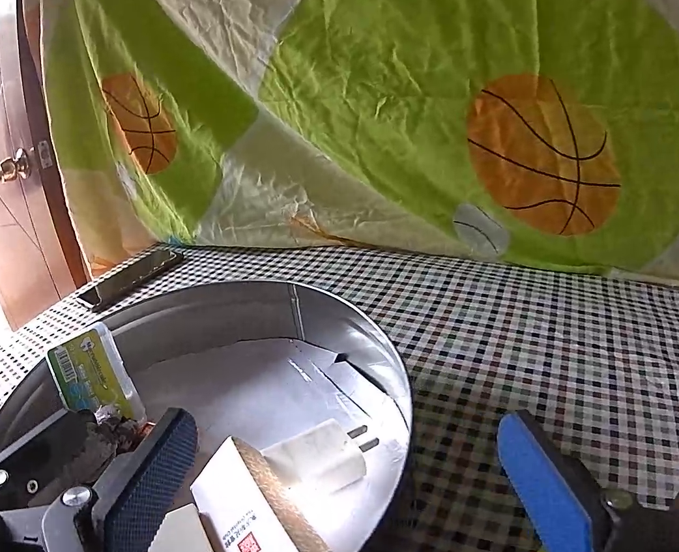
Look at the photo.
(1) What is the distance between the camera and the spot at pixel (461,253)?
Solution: 439 millimeters.
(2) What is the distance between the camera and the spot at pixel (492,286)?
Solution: 380 millimeters.
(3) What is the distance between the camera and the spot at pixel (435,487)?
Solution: 195 millimeters.
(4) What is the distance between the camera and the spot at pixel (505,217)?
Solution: 384 millimeters.
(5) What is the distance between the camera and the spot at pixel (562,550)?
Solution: 61 millimeters.
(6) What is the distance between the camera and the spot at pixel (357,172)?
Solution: 432 millimeters.
